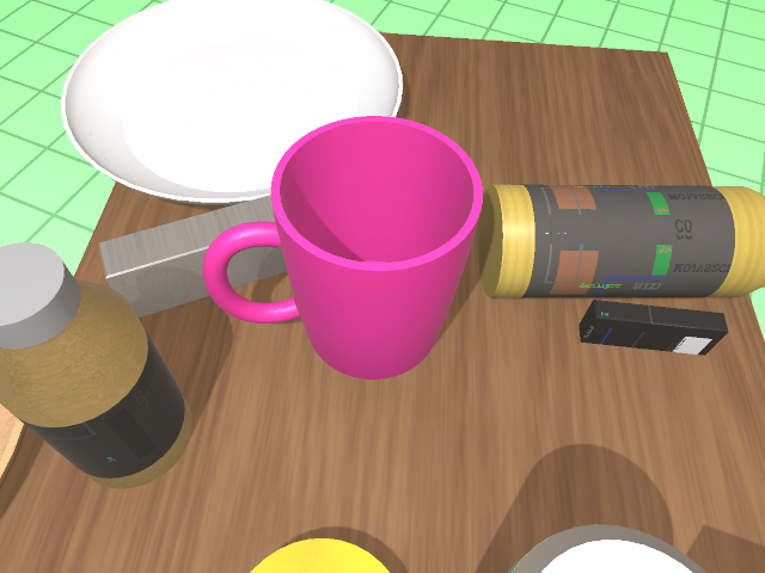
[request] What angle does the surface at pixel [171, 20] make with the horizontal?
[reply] Approx. 43 degrees
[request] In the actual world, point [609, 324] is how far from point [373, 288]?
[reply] Approx. 13.6 cm
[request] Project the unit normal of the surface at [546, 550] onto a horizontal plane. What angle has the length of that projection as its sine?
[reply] Approx. 45 degrees
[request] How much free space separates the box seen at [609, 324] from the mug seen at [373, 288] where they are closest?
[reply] Approx. 7.0 cm
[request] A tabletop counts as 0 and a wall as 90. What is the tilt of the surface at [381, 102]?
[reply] Approx. 38 degrees
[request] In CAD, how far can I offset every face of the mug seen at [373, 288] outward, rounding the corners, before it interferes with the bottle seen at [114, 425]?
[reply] Approx. 3.0 cm
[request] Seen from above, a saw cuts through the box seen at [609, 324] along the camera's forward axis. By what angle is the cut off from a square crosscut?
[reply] Approx. 6 degrees
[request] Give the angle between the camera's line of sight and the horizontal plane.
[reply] Approx. 55 degrees
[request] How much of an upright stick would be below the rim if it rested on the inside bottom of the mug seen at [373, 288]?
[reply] Approx. 9.0 cm
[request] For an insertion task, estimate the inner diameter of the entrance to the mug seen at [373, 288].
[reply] Approx. 7.4 cm
